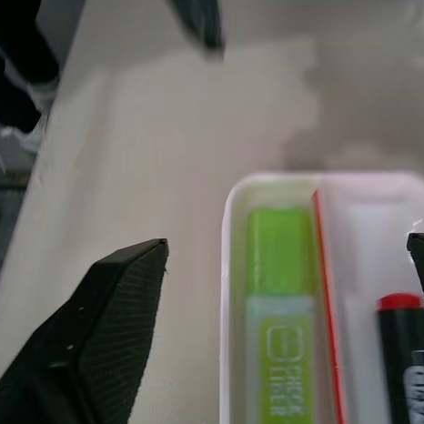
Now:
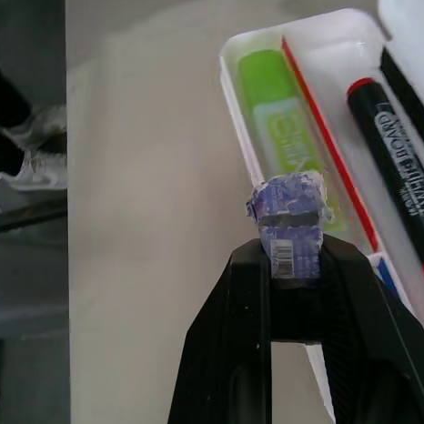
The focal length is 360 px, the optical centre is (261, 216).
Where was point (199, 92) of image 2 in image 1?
[195, 217]
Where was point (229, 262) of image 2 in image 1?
on the gripper
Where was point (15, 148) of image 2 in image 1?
[33, 108]
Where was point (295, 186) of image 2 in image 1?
moved
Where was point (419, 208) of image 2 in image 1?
out of view
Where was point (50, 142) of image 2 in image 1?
hidden
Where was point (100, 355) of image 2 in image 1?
out of view
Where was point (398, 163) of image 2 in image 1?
out of view
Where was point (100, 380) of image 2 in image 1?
out of view
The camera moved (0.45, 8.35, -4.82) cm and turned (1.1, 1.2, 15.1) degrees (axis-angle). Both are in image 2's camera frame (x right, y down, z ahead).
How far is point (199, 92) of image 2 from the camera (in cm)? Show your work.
Match in image 1: (195, 217)
Lens distortion: small
Without the rotation = (195, 217) rotated by (-1.1, -1.2, -15.1) degrees = (191, 242)
Parallax in y = 242 - 92 = 150 px
Pixels from centre = 242 - 216 = 26 px
Depth = (focal length * move down - pixels from centre * move ahead) / parallax = (360 * 8.35 - 26 * (-4.82)) / 150 = (3006 - (-125.32)) / 150 = 3131.32 / 150 = 20.9 cm
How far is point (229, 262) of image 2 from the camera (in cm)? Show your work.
Match in image 1: it moves with the camera, so can't triangulate
Depth ~ 8.1 cm
